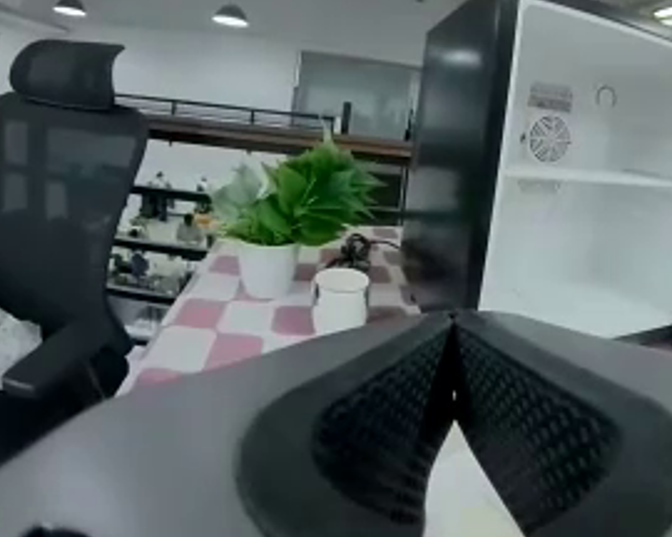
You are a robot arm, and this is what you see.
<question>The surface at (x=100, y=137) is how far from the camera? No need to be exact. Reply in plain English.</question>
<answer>I'd estimate 853 mm.</answer>
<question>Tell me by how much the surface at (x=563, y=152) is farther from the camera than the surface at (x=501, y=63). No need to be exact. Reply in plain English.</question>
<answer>The surface at (x=563, y=152) is farther by 235 mm.</answer>
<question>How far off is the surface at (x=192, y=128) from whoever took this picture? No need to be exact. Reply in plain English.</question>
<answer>Looks like 1078 mm.</answer>
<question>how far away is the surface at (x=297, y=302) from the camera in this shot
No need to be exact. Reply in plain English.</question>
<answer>Roughly 647 mm from the viewpoint.</answer>
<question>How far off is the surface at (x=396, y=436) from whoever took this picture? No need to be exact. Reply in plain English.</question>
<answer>Around 98 mm.</answer>
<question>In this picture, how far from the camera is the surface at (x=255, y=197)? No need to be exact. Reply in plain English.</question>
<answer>571 mm or so.</answer>
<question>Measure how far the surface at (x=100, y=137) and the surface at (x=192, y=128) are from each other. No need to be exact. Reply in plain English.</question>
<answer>The distance is about 290 mm.</answer>
